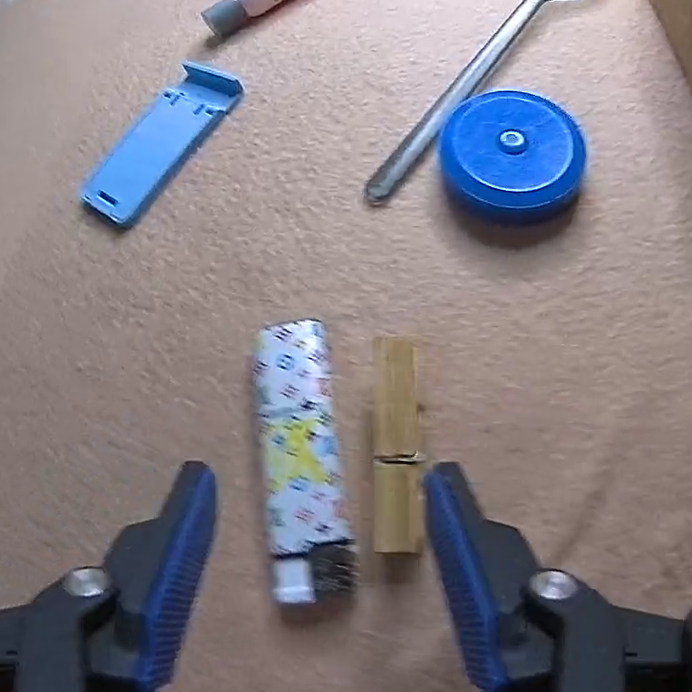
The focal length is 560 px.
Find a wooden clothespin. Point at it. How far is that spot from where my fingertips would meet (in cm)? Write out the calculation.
Where the fingertips would meet: at (323, 486), depth ≈ 12.9 cm
Wooden clothespin: at (397, 445), depth ≈ 14.9 cm
Forward = object depth - fingertip depth = 14.9 - 12.9 = 2.0 cm
Right of the fingertips ≈ 2.0 cm
Down from the fingertips ≈ -0.6 cm
Total distance = sqrt(forward^2 + right^2 + down^2) = sqrt(2.0^2 + 2.0^2 + (-0.6)^2) = 2.9 cm
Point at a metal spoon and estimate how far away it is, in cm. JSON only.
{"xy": [488, 62], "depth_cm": 19.0}
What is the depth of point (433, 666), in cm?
13.3
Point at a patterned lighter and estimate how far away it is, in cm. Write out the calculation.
Pixel: (303, 445)
Edge pixels: (285, 323), (317, 601)
Apparent size = sqrt((317 - 285)^2 + (601 - 323)^2) = 280 px
Physical size ≈ 8.1 cm
Distance = focal length * physical size / apparent size = 560 * 8.1 / 280 = 16.2 cm
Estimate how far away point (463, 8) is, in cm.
20.9
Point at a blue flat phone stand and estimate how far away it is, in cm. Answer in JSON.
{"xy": [160, 141], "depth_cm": 21.9}
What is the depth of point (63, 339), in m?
0.203
